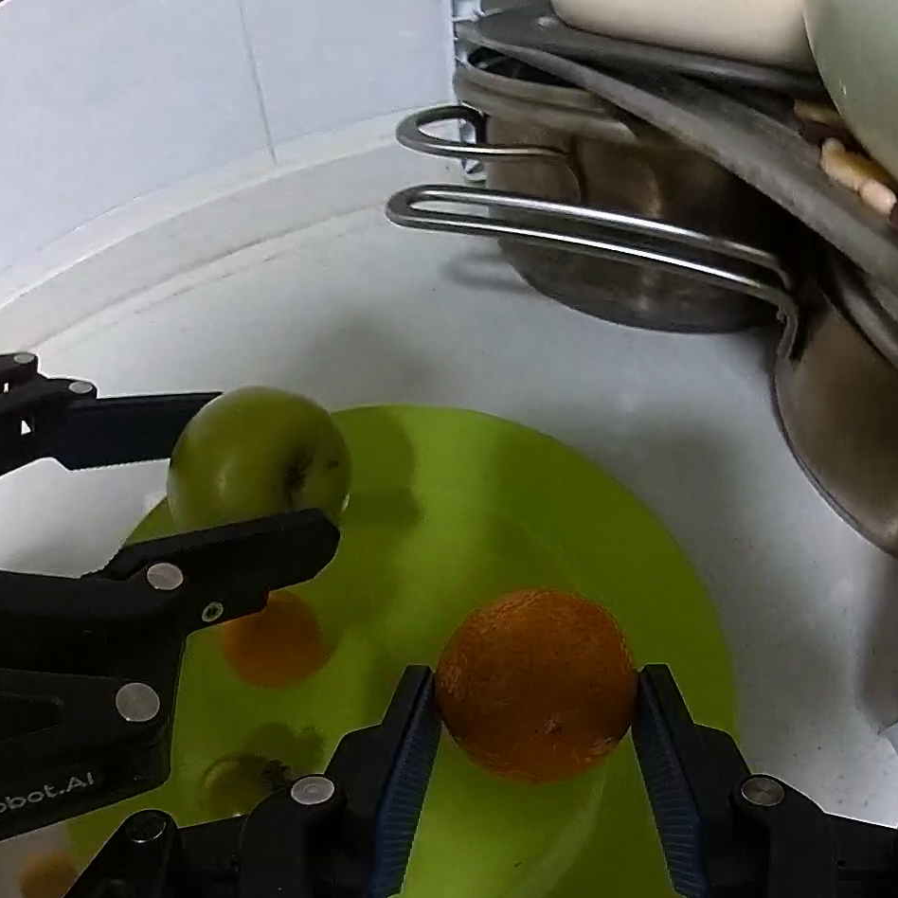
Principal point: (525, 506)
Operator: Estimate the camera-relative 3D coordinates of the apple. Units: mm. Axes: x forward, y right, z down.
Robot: 122, -63, -16
